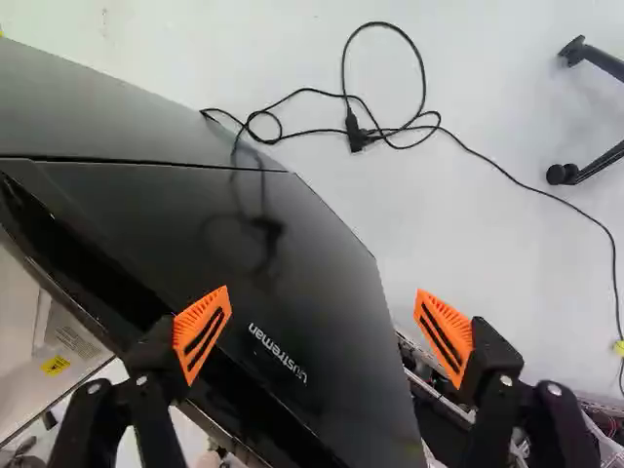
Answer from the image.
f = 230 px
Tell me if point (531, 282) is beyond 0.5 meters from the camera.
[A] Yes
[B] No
[A]
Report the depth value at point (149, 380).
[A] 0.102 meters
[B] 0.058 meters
[A]
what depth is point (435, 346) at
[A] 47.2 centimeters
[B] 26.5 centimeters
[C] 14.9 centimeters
[C]
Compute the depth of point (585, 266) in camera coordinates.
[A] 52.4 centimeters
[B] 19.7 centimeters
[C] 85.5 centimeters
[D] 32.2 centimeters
[C]
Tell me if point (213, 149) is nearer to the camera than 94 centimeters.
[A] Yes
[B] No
[A]
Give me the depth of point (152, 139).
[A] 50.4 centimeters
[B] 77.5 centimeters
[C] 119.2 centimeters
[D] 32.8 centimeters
[D]
